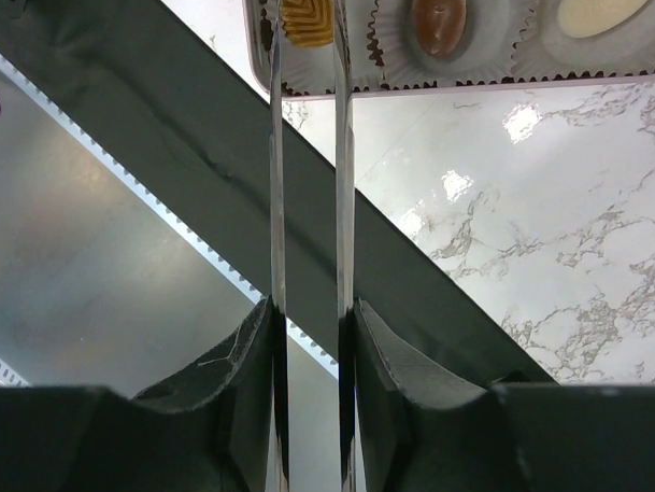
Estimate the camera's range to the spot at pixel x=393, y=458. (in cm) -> The depth is 6.7 cm.
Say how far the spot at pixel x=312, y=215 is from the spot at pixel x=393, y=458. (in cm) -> Around 22.6 cm.
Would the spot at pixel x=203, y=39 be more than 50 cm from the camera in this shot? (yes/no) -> No.
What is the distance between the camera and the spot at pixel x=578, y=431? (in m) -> Depth: 0.032 m.
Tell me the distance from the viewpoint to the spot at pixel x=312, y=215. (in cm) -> The camera is 28.5 cm from the spot at pixel x=312, y=215.
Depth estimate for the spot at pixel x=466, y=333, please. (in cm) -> The camera is 28.8 cm from the spot at pixel x=466, y=333.
